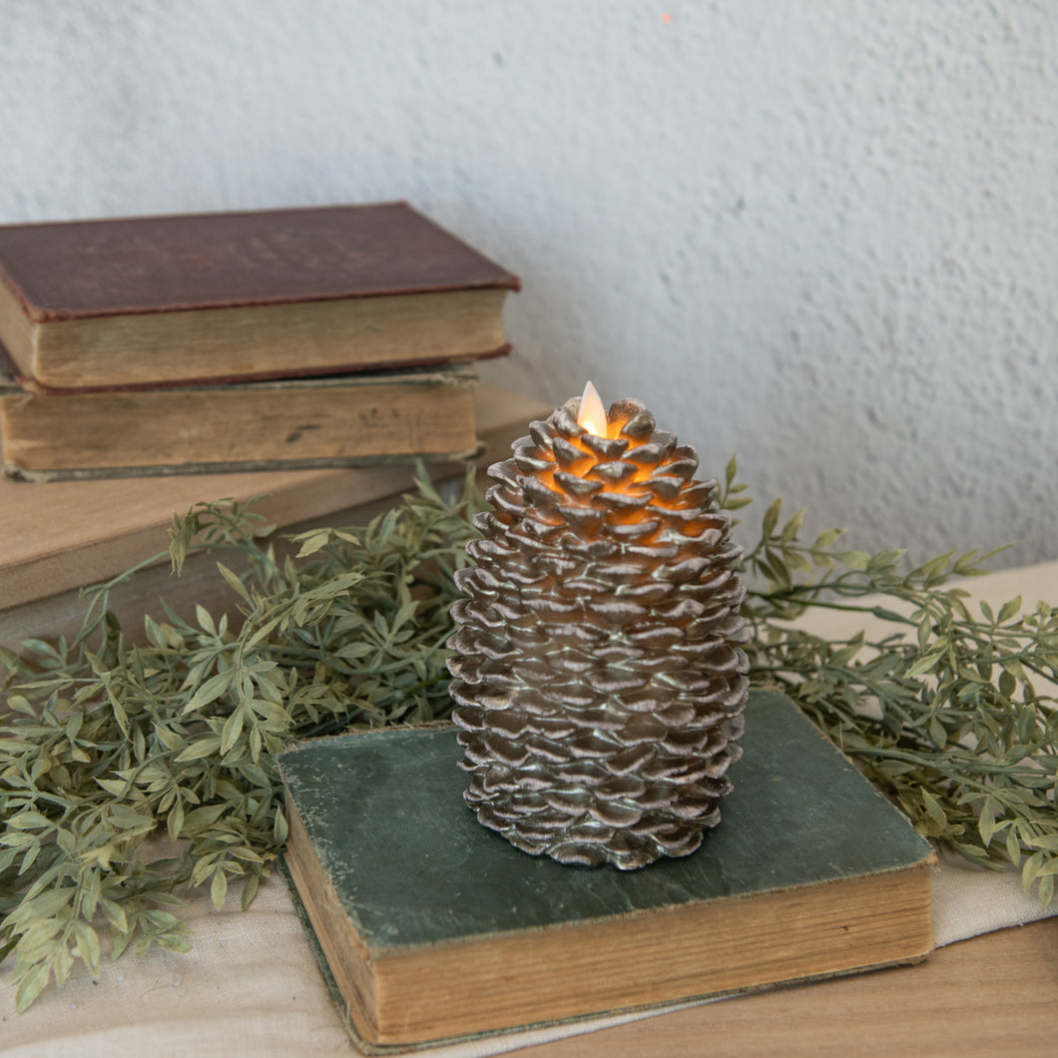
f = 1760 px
Which is farther from the spot the photo was taken from, the spot at pixel x=73, y=514 or the pine cone candle at x=601, y=646?
spot at pixel x=73, y=514
How far apart, point to point, are the worn book cover at x=591, y=929 and the pine cone candle at x=601, y=646, in cm? Leave out the unit.
8.5
I want to know how far the spot at pixel x=1050, y=739 is from the spot at pixel x=73, y=514. In cm, please. Leave out the unit.
37.8
Give me the range from the camera to the worn book cover at x=591, y=929. In cm, please. Leave out the unit.
53.1
Tell me the distance between the camera and the spot at pixel x=367, y=686. In cm, please. Leave out the unit.
66.2
